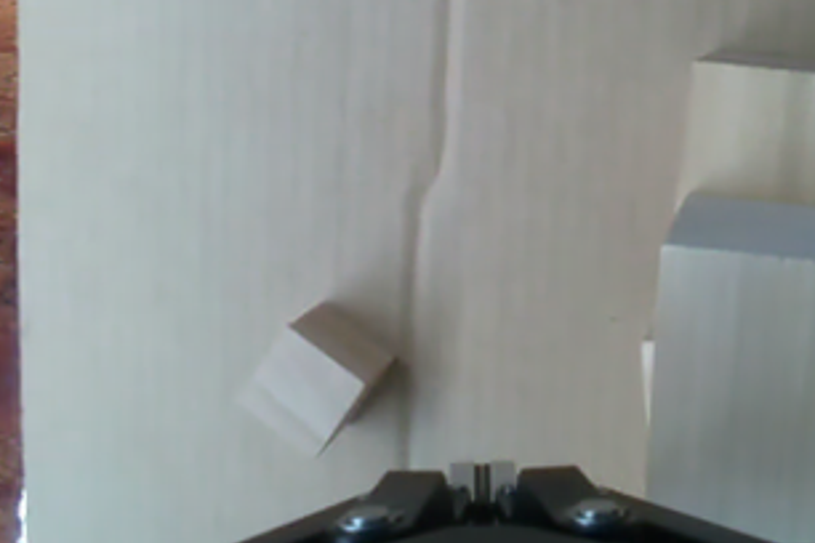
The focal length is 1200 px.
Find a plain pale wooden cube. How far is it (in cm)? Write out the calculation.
Position in the image: (326, 363)
Edges: (274, 427), (357, 326)
Span in pixels = sqrt((357 - 274)**2 + (427 - 326)**2) = 131 px
Real span ~ 3.9 cm
Distance from the camera = focal length * real span / span in pixels = 1200 * 3.9 / 131 = 35.7 cm
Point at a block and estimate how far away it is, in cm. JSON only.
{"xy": [811, 299], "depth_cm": 23.7}
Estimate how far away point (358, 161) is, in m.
0.382
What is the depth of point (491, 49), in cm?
36.8
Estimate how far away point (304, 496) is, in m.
0.400
